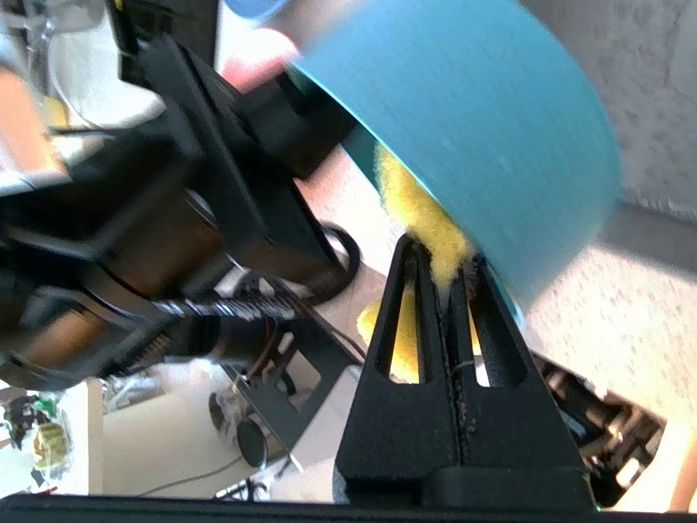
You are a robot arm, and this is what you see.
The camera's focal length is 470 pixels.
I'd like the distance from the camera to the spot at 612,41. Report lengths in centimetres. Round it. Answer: Looks like 48 cm.
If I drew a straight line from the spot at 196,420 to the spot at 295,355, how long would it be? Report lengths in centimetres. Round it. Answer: It comes to 163 cm.
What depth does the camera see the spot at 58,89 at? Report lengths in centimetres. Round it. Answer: That's 113 cm.
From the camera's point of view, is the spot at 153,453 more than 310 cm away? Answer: No
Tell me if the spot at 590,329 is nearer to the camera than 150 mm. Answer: No
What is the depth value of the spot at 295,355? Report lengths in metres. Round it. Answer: Roughly 0.61 m.
